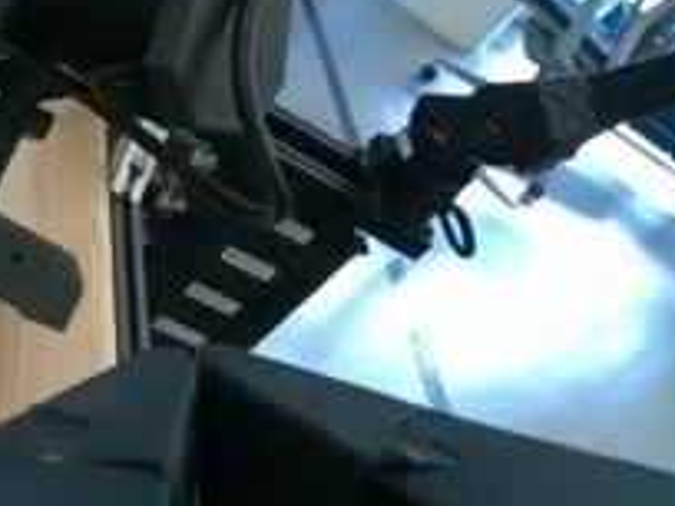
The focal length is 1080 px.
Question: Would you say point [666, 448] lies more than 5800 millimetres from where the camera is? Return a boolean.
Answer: False

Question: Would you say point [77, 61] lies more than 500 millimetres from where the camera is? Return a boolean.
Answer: False

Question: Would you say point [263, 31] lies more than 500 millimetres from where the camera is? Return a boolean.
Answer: False

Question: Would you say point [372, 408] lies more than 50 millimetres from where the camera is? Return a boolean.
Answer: True

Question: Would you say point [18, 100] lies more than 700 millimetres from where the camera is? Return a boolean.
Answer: False

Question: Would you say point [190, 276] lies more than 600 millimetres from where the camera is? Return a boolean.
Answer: True

